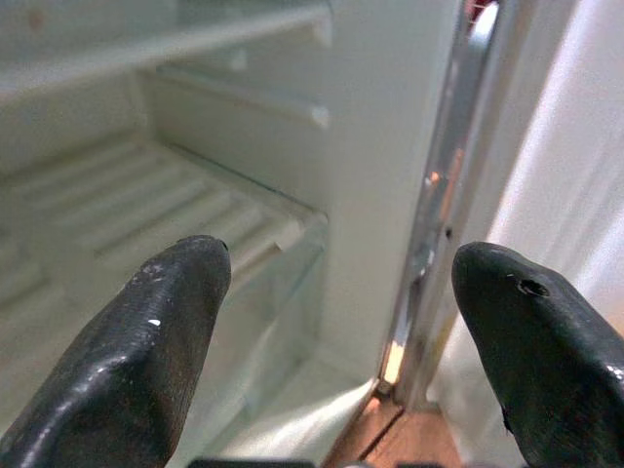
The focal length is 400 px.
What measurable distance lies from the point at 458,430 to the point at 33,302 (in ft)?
1.264

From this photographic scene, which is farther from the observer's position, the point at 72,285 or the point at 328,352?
the point at 328,352

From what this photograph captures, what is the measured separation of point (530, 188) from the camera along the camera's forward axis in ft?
0.838

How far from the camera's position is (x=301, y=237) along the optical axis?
360 millimetres

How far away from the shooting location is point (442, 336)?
0.389 meters

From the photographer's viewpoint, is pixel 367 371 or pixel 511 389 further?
pixel 367 371

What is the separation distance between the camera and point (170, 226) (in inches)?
13.05

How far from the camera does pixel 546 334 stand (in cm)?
6.6

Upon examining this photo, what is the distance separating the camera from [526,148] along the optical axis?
251mm

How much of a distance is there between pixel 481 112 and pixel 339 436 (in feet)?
1.219

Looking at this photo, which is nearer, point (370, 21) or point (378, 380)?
point (370, 21)

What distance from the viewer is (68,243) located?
311mm

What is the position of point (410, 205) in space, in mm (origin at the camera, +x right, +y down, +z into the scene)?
(80, -24, 331)

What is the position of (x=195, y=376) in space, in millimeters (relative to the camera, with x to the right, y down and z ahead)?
(-25, 30, 83)

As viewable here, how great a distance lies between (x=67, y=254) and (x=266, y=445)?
0.282m

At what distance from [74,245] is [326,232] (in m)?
0.219

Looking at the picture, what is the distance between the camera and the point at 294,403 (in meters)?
0.465
